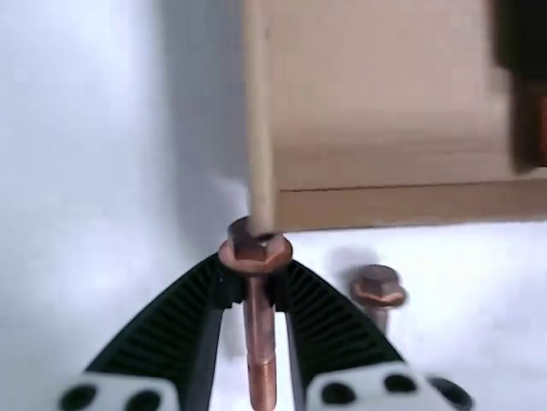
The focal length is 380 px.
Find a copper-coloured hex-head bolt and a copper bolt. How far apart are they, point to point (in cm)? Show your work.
Copper-coloured hex-head bolt: at (377, 290), depth ≈ 14.6 cm
Copper bolt: at (251, 256), depth ≈ 11.6 cm
Difference in the image plane ≈ 4.9 cm
Depth difference = 14.6 - 11.6 = 3.0 cm
Total distance = √(difference in the image plane² + depth difference²) = √(4.9² + 3.0²) = 5.7 cm
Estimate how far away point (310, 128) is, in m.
0.142
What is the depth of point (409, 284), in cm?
16.1
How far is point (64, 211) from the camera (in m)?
0.154
